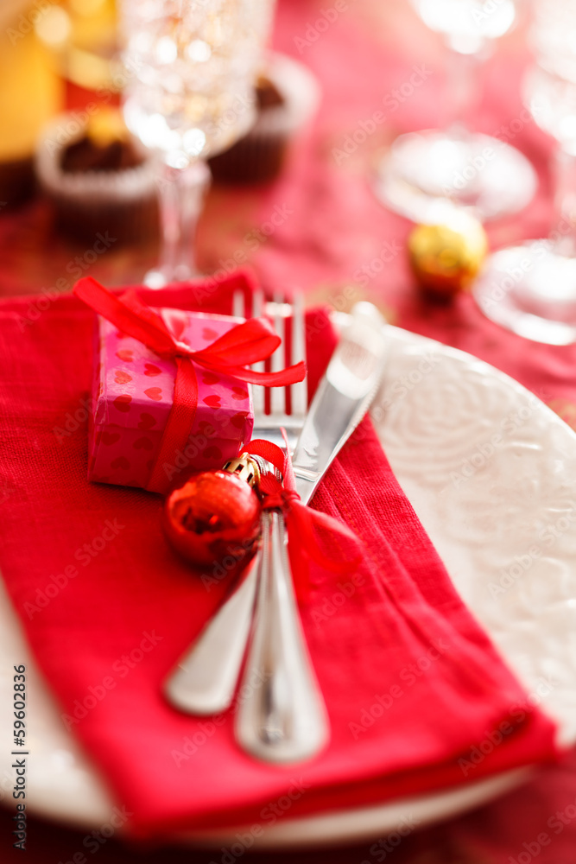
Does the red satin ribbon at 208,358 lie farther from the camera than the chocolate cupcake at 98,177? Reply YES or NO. NO
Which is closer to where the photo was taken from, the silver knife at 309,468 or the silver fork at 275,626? silver fork
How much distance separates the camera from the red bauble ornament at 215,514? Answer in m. 0.417
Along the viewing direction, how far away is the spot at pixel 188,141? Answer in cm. 57.9
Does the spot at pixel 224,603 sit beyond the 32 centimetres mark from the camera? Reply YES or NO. YES
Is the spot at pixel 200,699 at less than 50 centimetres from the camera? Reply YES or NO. YES
